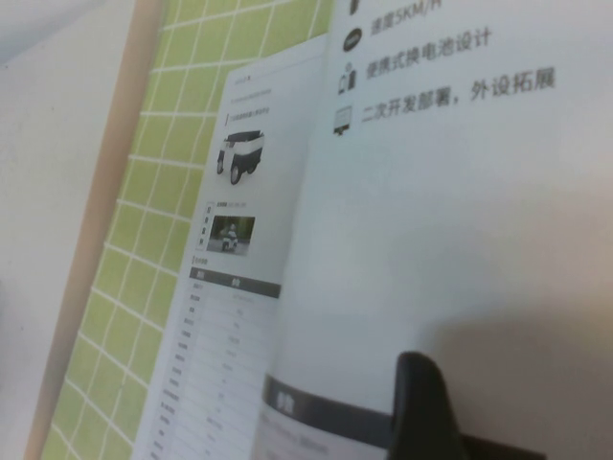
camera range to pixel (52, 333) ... 52.0 cm
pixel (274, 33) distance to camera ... 35.3 cm
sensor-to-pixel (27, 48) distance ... 73.6 cm
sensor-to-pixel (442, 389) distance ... 10.0 cm
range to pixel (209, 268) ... 35.6 cm
